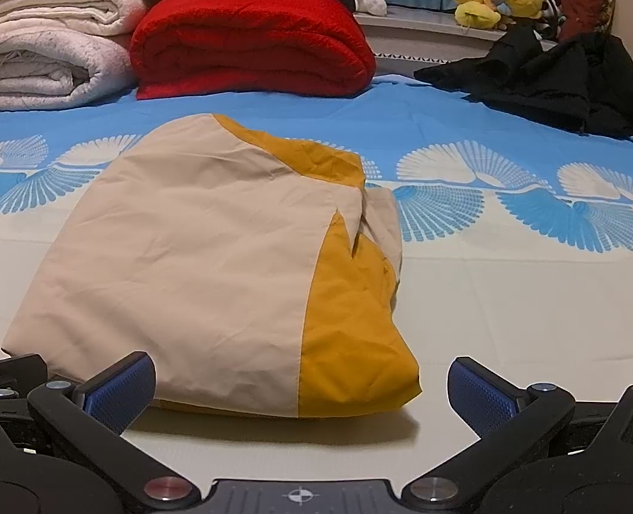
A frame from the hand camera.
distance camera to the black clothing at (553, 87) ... 95.9 centimetres
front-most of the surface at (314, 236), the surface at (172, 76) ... the surface at (314, 236)
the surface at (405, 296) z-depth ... 45.2 centimetres
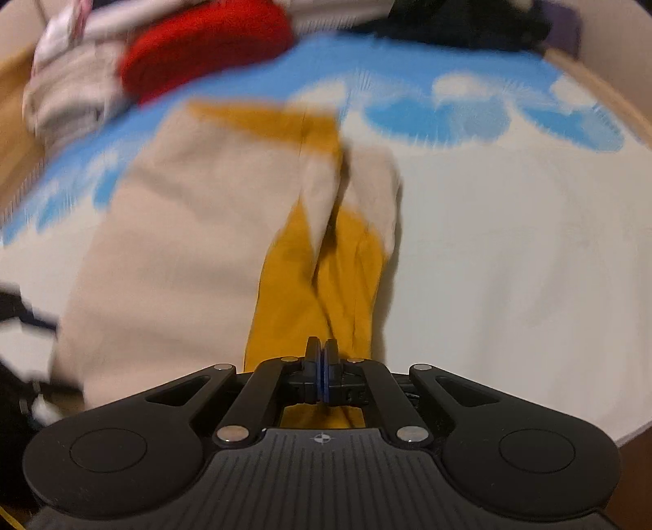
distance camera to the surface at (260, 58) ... 74.6 centimetres
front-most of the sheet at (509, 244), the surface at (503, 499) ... the surface at (503, 499)
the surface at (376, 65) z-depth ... 60.2 centimetres
